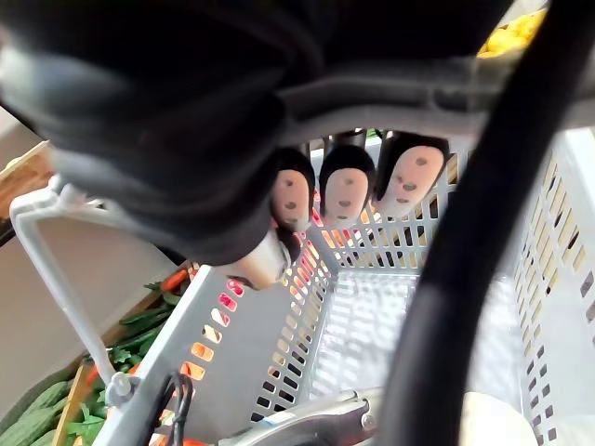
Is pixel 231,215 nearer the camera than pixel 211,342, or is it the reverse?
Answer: Pixel 231,215
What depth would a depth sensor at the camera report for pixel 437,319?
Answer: Around 2.4 inches
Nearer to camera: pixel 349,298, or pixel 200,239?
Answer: Pixel 200,239
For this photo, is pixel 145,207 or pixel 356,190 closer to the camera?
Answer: Pixel 145,207
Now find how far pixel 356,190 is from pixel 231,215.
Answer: Around 1.8 inches
